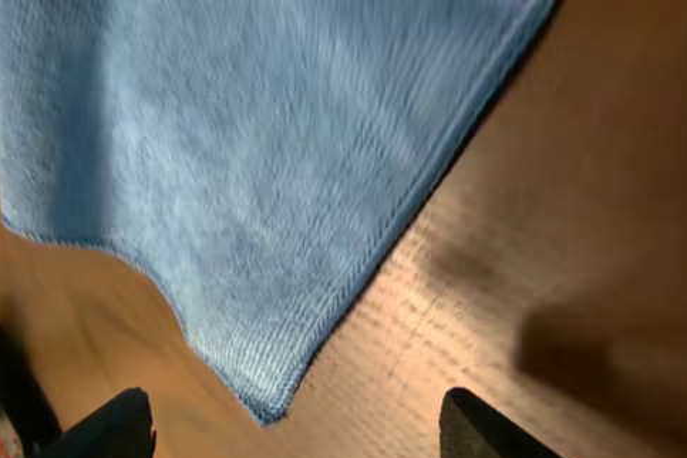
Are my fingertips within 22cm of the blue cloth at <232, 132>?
yes
